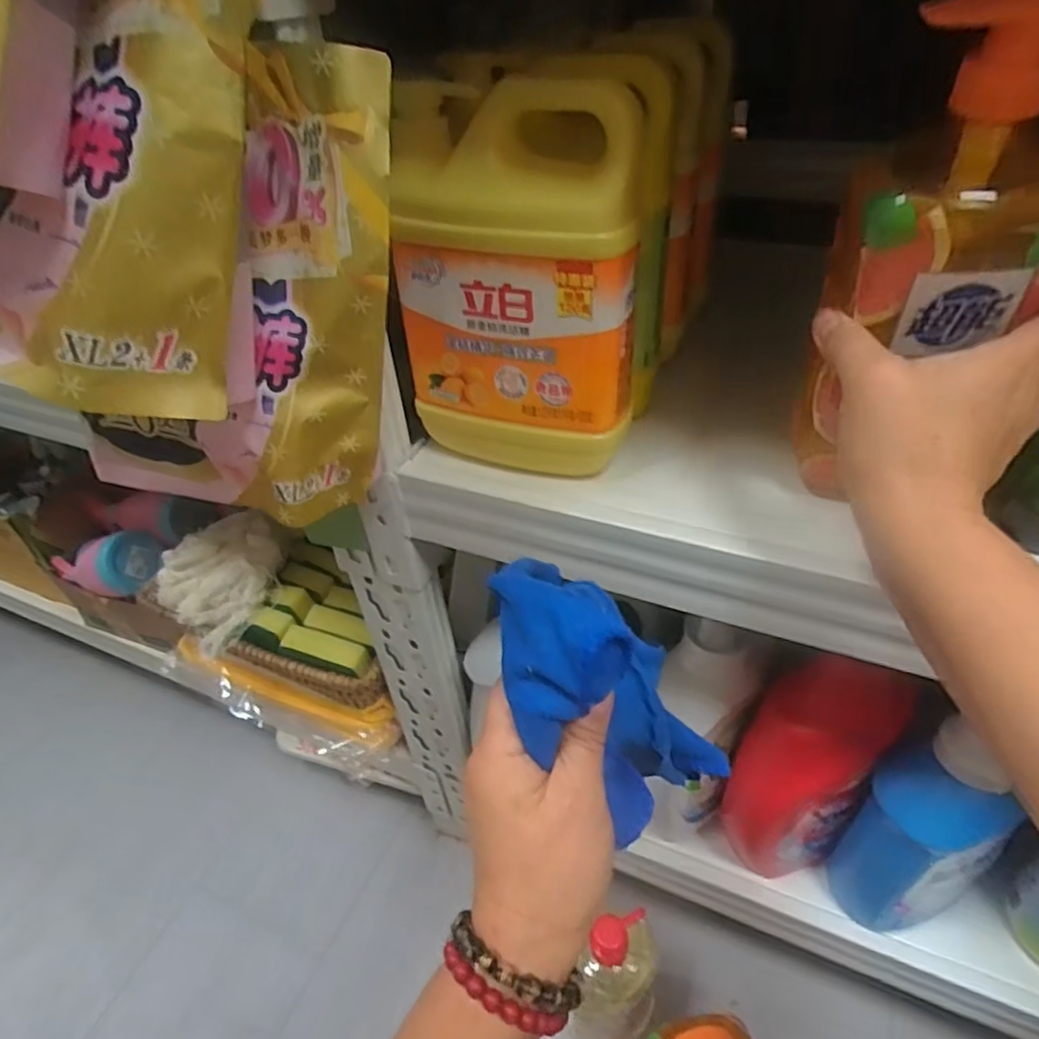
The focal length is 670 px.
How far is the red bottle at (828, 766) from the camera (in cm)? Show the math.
Edges: (876, 666), (747, 868)
Real span ≈ 21.0 cm
Span in pixels = √((876 − 747)² + (868 − 666)²) = 240 px
Distance = focal length × real span / span in pixels = 670 × 21.0 / 240 = 58.6 cm
